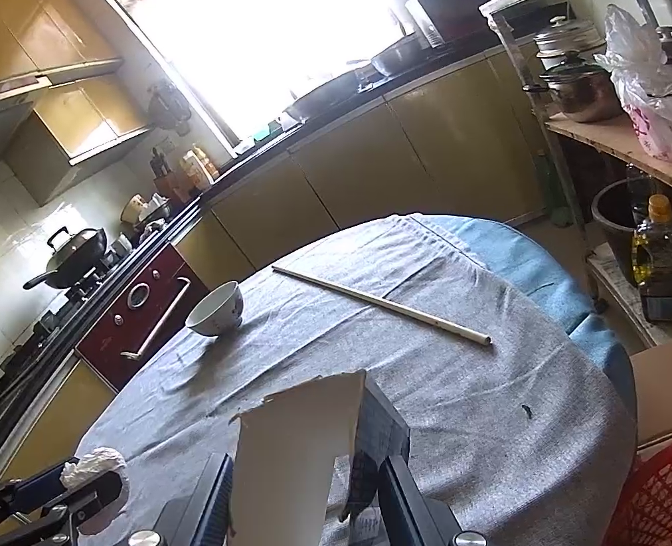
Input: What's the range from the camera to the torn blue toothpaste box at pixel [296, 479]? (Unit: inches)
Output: Around 3.7 in.
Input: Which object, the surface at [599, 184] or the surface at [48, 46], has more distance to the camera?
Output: The surface at [48, 46].
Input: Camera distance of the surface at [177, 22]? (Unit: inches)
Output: Around 71.2 in.
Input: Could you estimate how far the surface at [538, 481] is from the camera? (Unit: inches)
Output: Around 7.9 in.
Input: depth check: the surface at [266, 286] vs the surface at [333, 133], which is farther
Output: The surface at [333, 133].
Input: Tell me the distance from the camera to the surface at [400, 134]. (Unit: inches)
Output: Around 57.0 in.
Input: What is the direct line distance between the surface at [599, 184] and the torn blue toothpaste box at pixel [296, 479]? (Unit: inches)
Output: Around 45.4 in.
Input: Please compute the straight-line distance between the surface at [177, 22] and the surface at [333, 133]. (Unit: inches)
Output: Around 48.7 in.
